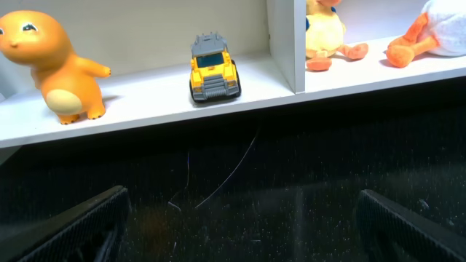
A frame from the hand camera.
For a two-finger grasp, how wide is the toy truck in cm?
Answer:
5.6 cm
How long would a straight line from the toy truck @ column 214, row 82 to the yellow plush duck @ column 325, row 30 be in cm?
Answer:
17.6 cm
